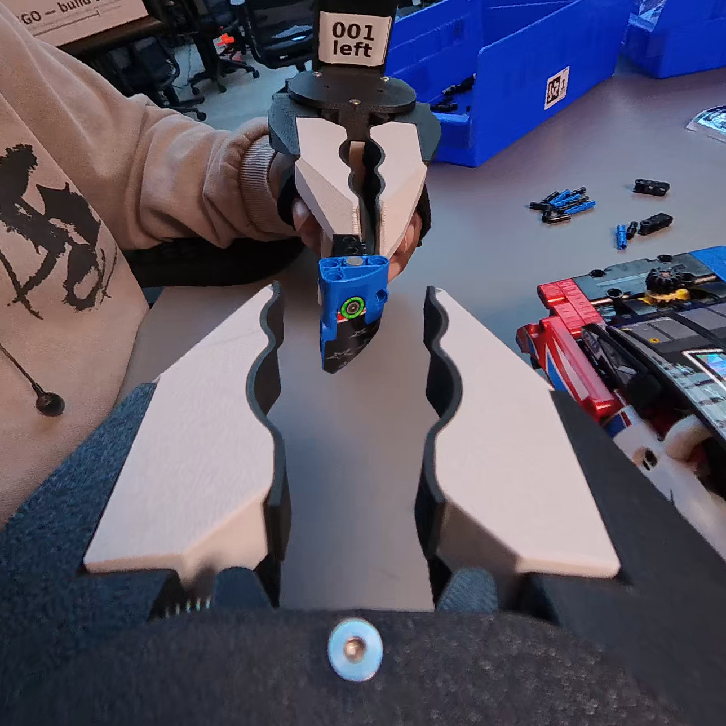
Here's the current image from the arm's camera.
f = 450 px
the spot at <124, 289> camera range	35.6 centimetres.
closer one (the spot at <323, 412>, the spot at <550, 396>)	The spot at <550, 396>.
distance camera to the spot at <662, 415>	15.9 centimetres.
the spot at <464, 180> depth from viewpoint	41.9 centimetres.
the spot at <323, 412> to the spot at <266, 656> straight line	20.9 centimetres.
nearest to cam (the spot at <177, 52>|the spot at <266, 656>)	The spot at <266, 656>.
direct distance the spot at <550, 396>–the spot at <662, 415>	9.5 centimetres.
